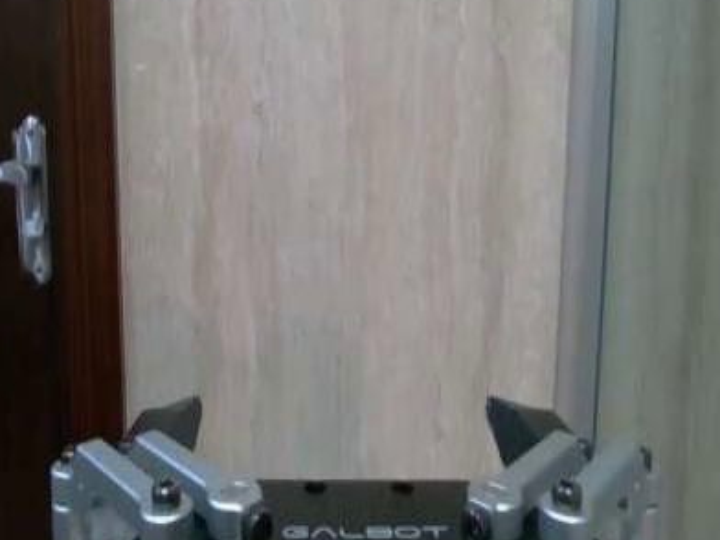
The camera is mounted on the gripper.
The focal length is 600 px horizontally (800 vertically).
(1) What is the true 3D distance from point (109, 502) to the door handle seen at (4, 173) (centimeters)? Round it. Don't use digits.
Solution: Sixty-six centimetres
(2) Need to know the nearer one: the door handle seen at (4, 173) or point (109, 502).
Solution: Point (109, 502)
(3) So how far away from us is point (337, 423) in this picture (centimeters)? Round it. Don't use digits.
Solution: Seventy-two centimetres
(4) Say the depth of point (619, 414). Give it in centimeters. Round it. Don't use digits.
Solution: Seventy-eight centimetres
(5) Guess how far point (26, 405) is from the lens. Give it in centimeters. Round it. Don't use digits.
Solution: Seventy-four centimetres
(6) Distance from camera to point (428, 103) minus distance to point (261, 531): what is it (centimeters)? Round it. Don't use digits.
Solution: Fifty-five centimetres
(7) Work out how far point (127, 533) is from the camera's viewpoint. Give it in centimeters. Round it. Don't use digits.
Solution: Fourteen centimetres
